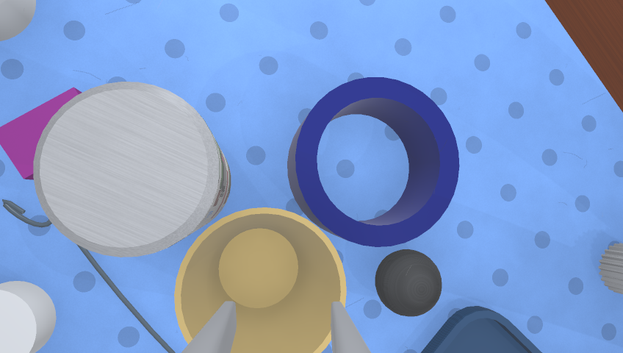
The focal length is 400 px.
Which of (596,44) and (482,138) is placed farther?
(596,44)

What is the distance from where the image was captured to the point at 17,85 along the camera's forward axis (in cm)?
25.6

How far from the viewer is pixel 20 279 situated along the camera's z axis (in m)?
0.250

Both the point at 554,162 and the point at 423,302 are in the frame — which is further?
the point at 554,162

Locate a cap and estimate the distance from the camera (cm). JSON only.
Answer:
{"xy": [25, 317], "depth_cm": 22.8}

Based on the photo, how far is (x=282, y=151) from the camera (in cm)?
28.0

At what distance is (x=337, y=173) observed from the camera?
11.22 inches

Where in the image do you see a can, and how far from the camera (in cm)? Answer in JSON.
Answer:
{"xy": [129, 170], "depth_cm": 14.8}

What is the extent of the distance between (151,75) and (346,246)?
175mm

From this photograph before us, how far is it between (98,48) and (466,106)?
0.259 meters

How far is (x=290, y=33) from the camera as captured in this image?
11.23 inches

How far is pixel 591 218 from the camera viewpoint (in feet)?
1.033

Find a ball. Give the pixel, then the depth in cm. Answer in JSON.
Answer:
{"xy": [408, 282], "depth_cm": 24.6}

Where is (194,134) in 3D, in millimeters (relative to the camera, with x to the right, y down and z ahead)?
(-44, -16, 152)

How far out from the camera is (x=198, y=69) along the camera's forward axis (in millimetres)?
274

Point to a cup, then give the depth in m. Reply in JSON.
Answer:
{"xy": [262, 282], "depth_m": 0.269}

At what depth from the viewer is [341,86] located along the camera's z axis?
0.239 m

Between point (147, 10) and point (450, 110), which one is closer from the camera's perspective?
point (147, 10)

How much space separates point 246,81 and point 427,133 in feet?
0.414

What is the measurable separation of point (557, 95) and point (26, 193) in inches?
15.05

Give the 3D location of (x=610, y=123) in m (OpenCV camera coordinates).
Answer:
(0.238, -0.042, 0.322)
